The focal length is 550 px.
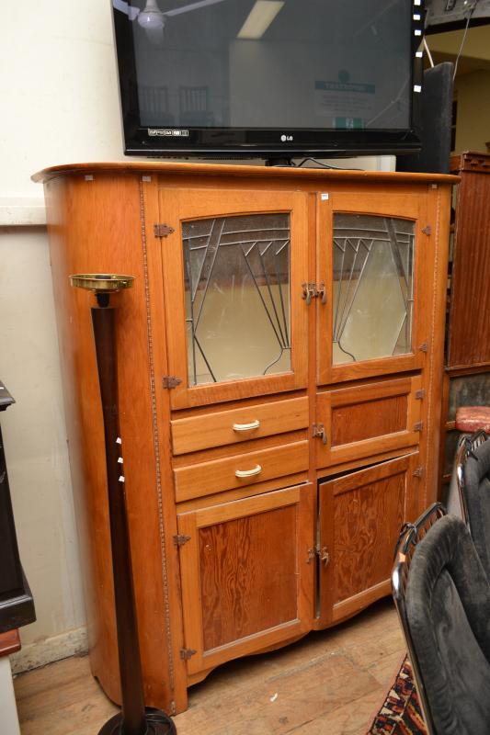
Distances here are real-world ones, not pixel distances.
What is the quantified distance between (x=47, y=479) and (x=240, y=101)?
54.1 inches

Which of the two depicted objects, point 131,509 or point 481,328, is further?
point 481,328

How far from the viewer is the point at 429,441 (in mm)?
2064

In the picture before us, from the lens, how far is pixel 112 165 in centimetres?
139

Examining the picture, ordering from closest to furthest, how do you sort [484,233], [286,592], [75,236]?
1. [75,236]
2. [286,592]
3. [484,233]

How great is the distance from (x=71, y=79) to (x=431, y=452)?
177 cm

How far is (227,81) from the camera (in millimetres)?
1649

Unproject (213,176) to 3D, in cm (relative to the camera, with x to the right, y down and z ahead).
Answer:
(-9, -52, 152)

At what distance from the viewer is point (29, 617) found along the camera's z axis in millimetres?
1197

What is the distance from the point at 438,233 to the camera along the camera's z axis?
1.92 metres

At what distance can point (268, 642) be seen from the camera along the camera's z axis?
1.83m

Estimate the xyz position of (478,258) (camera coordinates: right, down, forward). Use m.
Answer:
(0.94, -0.44, 2.23)

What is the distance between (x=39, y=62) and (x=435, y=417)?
69.7 inches

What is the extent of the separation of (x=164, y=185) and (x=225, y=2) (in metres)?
0.62

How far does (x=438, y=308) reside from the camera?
1980 mm

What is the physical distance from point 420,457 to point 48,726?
1.52m

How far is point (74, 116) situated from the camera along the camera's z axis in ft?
5.71

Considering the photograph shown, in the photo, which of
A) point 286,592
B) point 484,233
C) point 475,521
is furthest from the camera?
point 484,233

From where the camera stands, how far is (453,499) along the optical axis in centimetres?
123

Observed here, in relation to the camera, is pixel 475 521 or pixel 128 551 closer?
pixel 475 521

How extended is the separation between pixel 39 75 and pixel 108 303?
0.81 m

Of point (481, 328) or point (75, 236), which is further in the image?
point (481, 328)

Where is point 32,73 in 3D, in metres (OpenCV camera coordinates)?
(-0.64, -0.89, 1.67)
